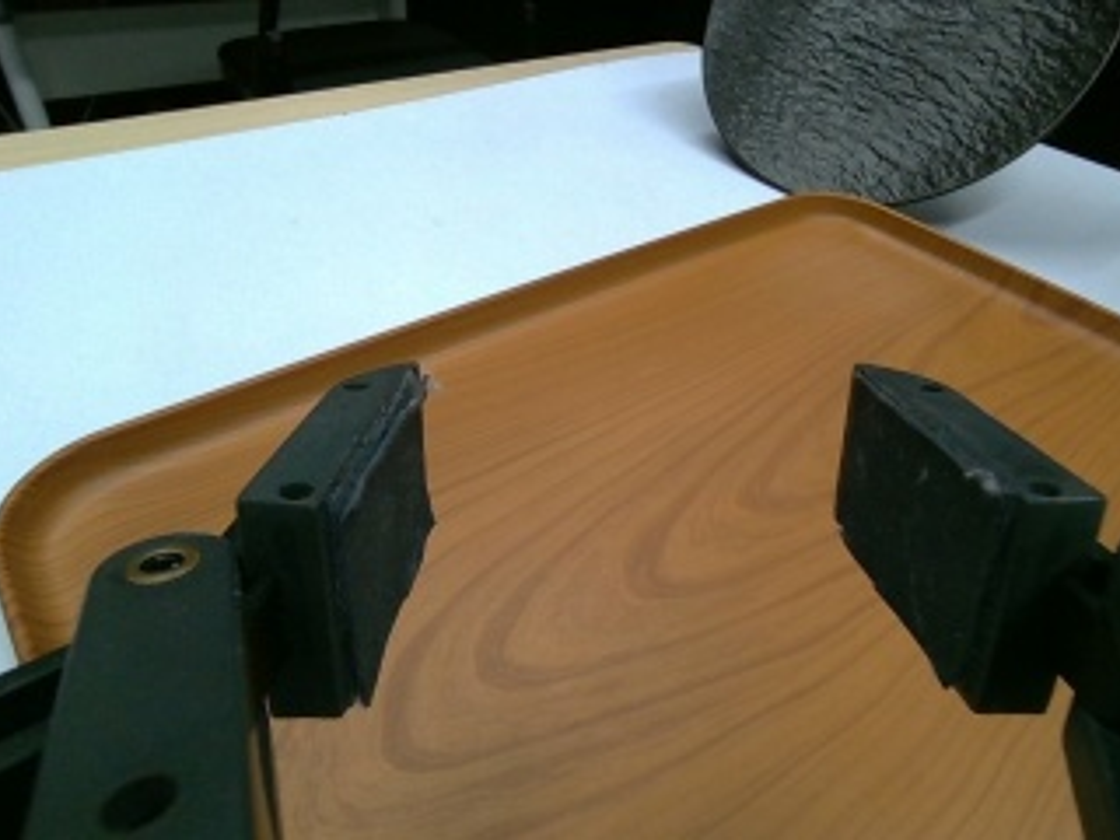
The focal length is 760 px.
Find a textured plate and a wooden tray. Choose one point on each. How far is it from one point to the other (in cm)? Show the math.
Textured plate: pixel (880, 99), depth ≈ 40.9 cm
Wooden tray: pixel (656, 680), depth ≈ 17.9 cm
Offset in the image plane ≈ 27.6 cm
Depth offset = 40.9 - 17.9 = 23.0 cm
Distance = √(offset in the image plane² + depth offset²) = √(27.6² + 23.0²) = 35.9 cm
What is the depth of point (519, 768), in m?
0.160
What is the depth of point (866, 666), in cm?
18.7
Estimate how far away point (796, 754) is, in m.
0.168
